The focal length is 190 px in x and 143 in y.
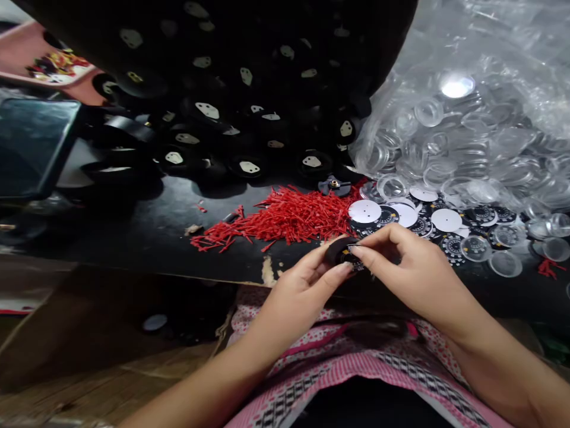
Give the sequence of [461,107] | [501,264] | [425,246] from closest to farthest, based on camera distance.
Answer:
1. [425,246]
2. [501,264]
3. [461,107]

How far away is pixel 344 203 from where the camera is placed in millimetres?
257

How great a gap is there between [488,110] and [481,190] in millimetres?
164

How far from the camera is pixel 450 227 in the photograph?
21.6 cm

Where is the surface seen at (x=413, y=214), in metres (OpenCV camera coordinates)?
(0.177, 0.000, 0.233)

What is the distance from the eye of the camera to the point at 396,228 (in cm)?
15.5

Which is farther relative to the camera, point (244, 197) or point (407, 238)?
point (244, 197)

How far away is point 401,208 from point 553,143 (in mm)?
309

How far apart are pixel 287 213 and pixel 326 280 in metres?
0.123

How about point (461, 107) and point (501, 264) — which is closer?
point (501, 264)

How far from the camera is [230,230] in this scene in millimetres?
284

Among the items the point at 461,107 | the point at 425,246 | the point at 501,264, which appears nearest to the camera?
the point at 425,246

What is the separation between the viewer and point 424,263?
0.128 meters

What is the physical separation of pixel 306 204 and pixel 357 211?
2.80 inches

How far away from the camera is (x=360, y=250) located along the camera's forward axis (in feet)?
0.570

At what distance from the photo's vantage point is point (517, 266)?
0.186 m

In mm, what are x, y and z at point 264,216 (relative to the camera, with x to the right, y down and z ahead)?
(-25, 4, 271)

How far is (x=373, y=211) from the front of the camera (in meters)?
0.244

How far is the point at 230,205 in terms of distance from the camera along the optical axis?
30.4 centimetres

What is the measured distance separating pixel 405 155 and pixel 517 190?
0.670 ft

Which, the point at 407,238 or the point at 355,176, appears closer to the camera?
the point at 407,238

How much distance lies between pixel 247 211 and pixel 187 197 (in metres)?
0.083

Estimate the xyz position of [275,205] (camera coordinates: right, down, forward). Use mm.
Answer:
(-11, -15, 273)
